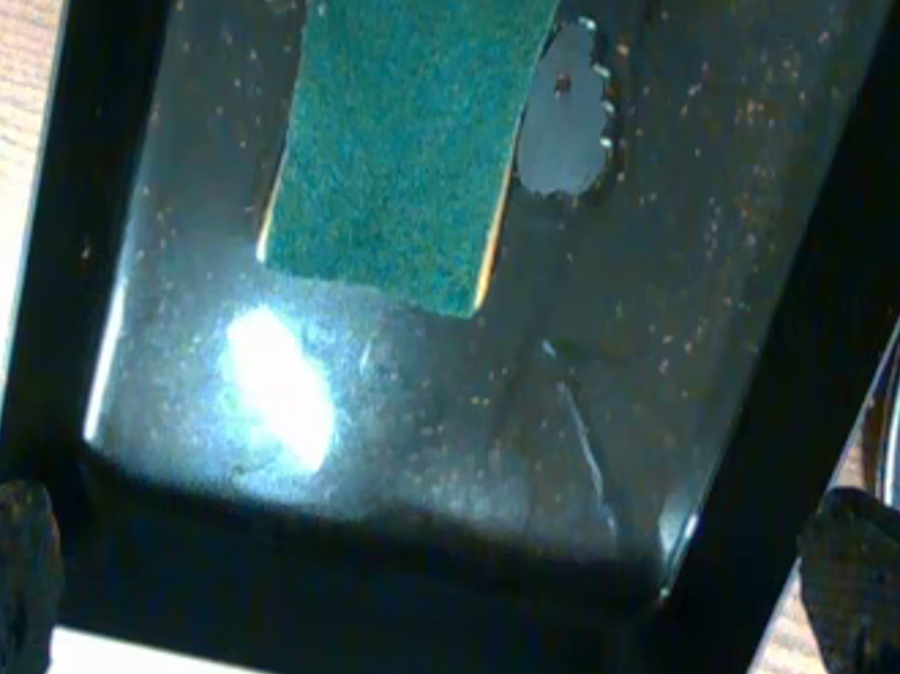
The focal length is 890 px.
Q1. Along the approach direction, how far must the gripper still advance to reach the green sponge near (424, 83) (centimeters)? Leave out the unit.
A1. 11.3

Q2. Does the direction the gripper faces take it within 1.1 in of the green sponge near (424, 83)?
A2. Yes.

